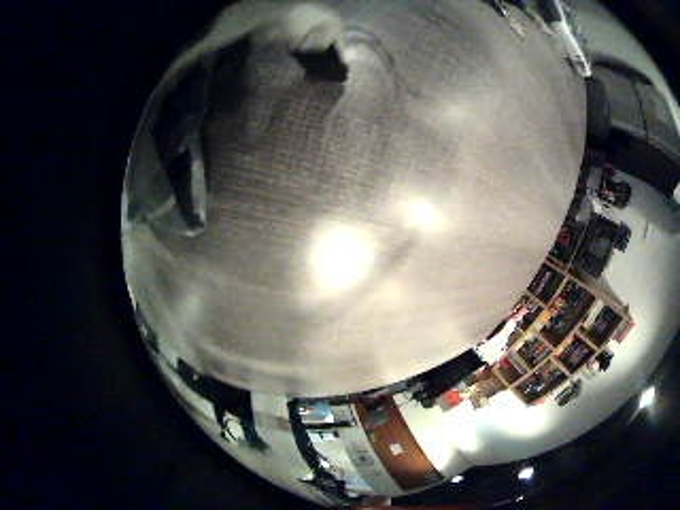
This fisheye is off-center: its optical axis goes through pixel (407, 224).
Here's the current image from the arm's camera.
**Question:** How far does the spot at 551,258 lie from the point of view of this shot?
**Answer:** The distance between the lens and the spot at 551,258 is 1.21 m.

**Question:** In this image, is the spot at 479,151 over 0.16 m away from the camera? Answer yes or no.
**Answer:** no

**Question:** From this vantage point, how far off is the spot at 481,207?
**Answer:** Along the camera's viewing axis, the spot at 481,207 is 0.12 m out.

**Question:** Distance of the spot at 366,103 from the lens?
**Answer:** The spot at 366,103 is at a depth of 0.06 m.

